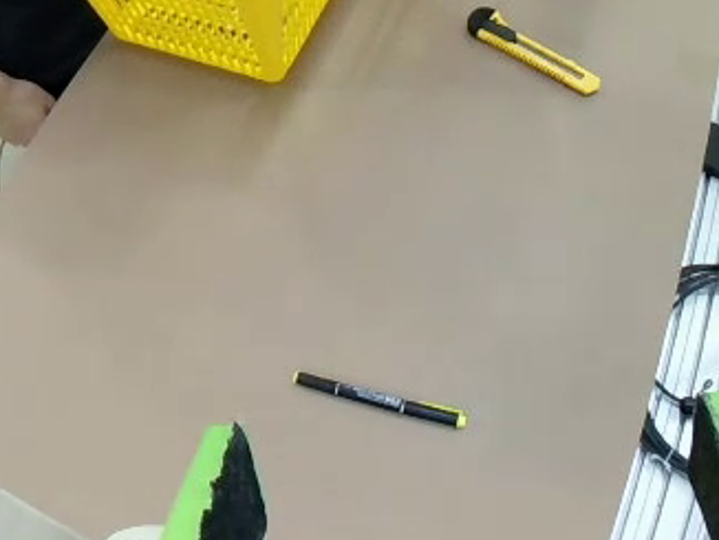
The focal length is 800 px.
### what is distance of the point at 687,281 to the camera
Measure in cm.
The depth is 76.4 centimetres.

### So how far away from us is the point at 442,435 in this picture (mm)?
Approximately 592 millimetres.

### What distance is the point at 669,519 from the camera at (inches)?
The camera is 26.9 inches from the point at 669,519.

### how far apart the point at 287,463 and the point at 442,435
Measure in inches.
Roughly 4.6 inches.

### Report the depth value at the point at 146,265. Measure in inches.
The point at 146,265 sits about 26.1 inches away.

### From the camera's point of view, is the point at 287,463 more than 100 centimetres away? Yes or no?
no

